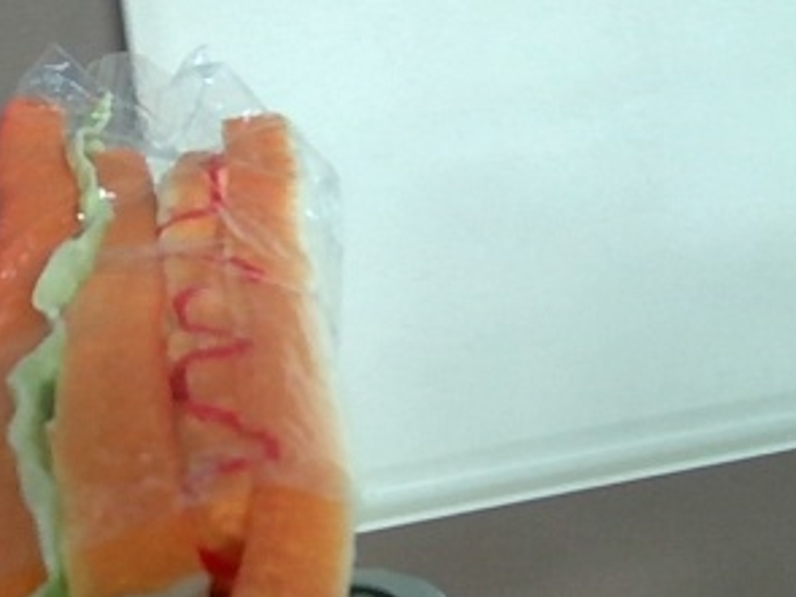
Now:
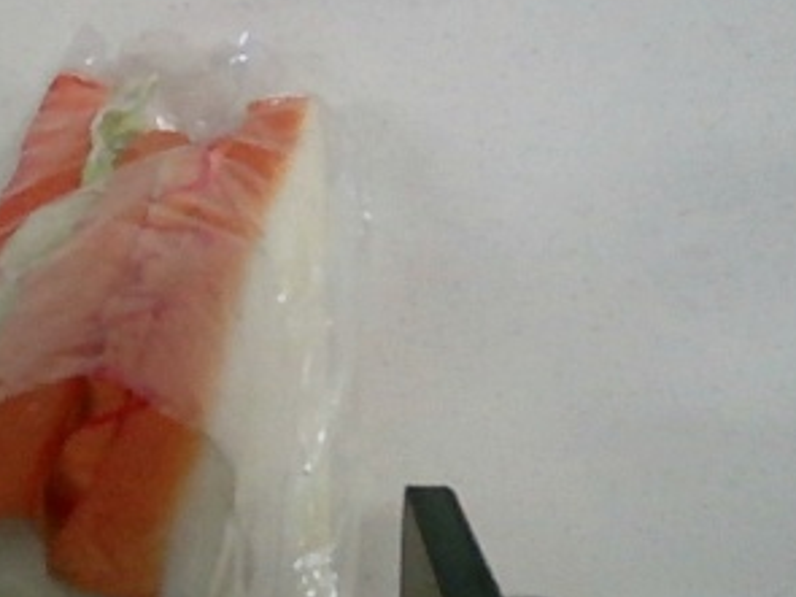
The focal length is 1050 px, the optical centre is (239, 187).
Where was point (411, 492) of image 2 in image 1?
on the gripper
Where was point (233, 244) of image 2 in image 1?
moved
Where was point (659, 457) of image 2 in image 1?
[630, 225]
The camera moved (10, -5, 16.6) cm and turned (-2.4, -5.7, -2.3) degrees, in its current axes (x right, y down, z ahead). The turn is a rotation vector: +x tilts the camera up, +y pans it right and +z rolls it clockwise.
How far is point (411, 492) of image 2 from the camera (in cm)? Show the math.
In image 1: it moves with the camera, so can't triangulate
Estimated depth ≈ 14.8 cm
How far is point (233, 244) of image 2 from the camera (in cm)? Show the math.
In image 1: it moved, so can't triangulate
Estimated depth ≈ 15.2 cm
